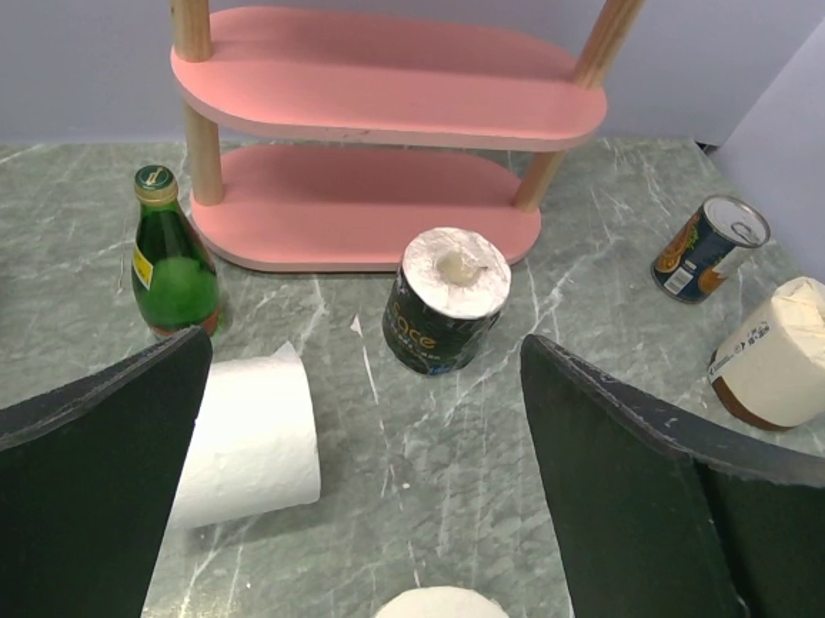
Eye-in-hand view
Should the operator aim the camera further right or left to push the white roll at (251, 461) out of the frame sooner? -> Right
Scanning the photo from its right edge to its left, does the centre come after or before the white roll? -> Before
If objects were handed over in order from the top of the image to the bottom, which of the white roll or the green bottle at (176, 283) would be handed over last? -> The white roll
